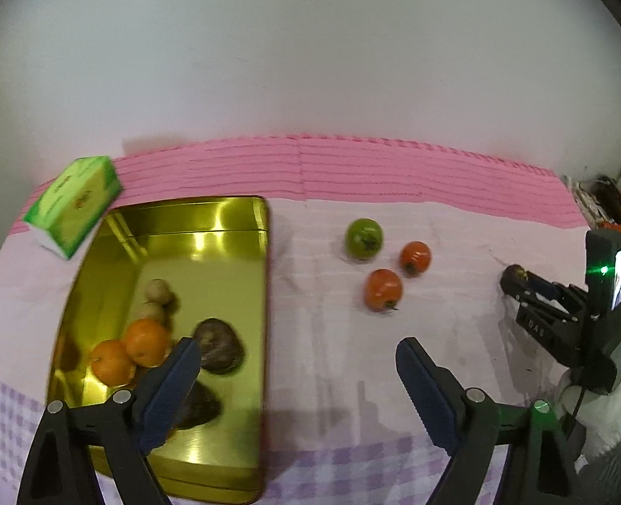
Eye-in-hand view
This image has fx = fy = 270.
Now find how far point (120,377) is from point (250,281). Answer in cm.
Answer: 14.2 centimeters
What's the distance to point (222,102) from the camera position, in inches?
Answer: 13.1 inches
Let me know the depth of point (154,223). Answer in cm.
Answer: 24.5 centimeters
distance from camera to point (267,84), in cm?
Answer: 32.0 centimeters
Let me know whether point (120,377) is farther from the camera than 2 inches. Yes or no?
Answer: Yes
